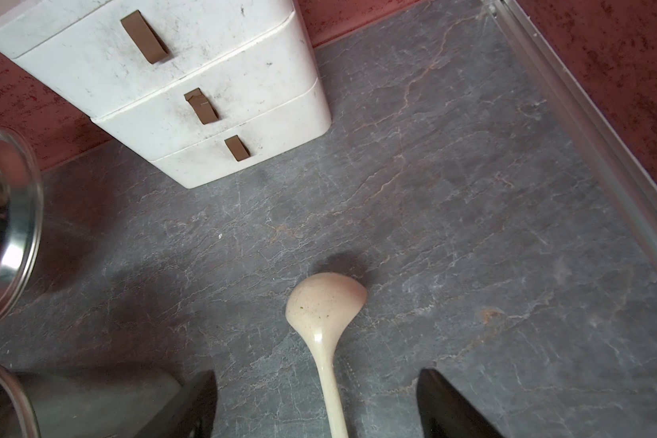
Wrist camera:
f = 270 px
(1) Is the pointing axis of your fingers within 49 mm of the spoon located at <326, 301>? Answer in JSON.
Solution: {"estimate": false}
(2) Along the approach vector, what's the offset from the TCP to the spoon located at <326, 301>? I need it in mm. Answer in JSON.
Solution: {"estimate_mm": 142}
